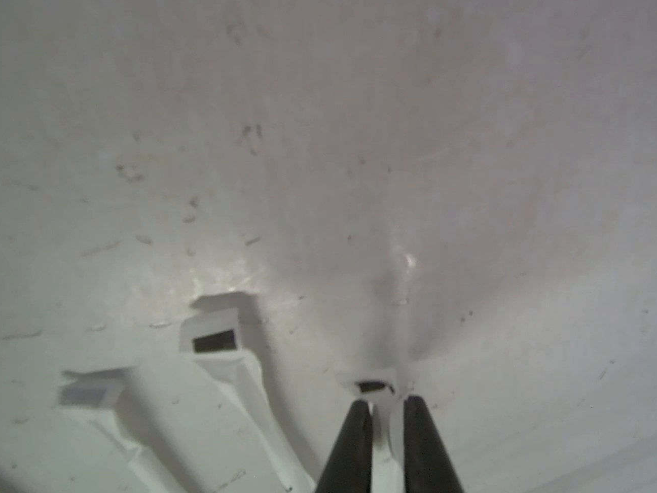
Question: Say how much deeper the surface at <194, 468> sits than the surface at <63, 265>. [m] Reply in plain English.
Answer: Roughly 0.042 m farther from the camera.

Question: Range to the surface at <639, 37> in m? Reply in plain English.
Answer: Roughly 0.057 m from the viewpoint.

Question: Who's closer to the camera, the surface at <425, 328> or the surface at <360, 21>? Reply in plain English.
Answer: The surface at <360, 21> is the nearer one.

